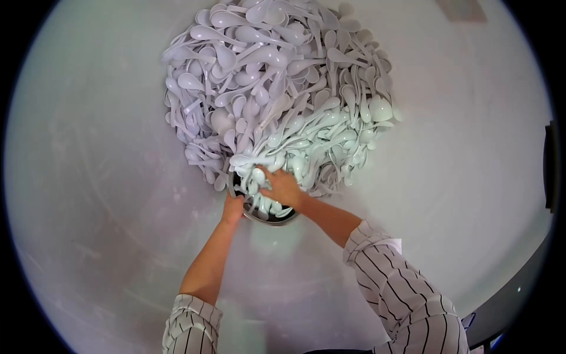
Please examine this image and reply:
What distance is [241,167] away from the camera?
1.585ft

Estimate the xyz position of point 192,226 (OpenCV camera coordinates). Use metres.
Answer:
(-0.245, 0.164, 0.441)

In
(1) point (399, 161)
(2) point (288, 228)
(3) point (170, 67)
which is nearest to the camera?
(3) point (170, 67)

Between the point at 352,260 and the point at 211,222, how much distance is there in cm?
41.5

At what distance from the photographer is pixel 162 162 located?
40.3 cm

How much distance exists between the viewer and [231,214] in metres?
0.420

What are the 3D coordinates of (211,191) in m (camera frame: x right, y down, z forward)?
(-0.228, 0.079, 0.560)

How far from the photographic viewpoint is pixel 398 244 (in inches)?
9.76

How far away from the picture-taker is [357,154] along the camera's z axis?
57.3 centimetres

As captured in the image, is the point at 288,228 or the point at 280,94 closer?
the point at 280,94

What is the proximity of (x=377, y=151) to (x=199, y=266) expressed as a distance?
0.593 metres

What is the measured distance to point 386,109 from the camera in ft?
1.473

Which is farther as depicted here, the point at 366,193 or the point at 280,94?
the point at 366,193

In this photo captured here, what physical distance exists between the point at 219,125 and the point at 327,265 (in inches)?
19.59

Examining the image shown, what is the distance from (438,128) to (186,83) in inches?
25.54

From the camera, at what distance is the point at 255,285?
16.80 inches

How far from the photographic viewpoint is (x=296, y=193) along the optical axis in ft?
1.437

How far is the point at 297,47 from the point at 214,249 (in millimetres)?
464

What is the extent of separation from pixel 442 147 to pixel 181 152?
2.459 feet

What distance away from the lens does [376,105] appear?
0.454 metres

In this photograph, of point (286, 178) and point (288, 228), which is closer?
point (286, 178)

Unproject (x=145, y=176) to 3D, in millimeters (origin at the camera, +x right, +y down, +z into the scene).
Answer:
(-325, 23, 345)

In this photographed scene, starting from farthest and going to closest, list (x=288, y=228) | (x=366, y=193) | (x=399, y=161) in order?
(x=288, y=228) → (x=366, y=193) → (x=399, y=161)
